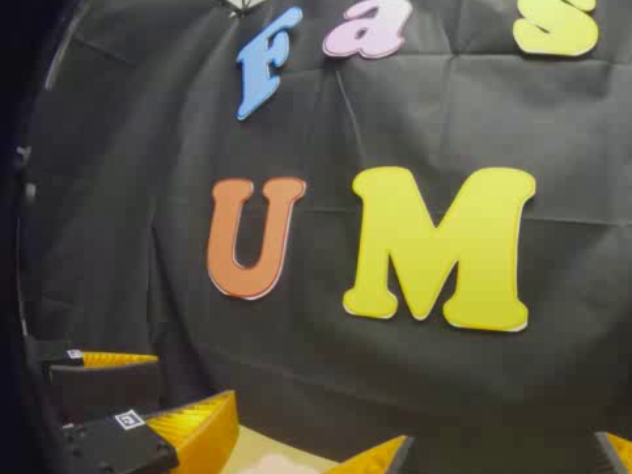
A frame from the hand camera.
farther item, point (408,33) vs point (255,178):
point (255,178)
